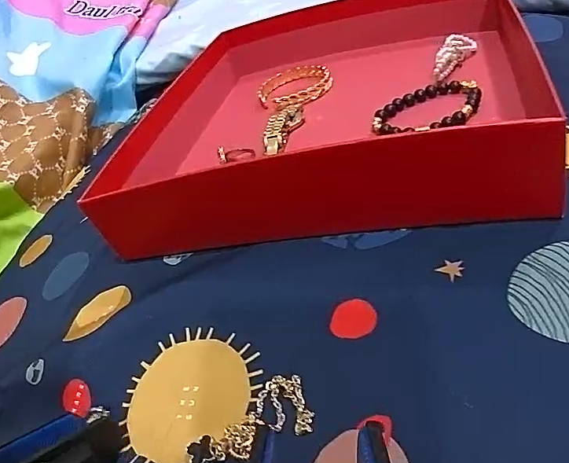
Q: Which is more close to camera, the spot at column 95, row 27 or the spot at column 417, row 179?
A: the spot at column 417, row 179
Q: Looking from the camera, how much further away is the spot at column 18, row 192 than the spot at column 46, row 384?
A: 17.7 centimeters
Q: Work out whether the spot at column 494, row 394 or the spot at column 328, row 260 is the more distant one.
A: the spot at column 328, row 260
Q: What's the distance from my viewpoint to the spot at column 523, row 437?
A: 13.0 centimeters
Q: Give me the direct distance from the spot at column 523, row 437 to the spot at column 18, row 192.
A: 43.3 centimeters
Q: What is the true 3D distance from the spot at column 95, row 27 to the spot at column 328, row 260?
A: 52.2 centimeters
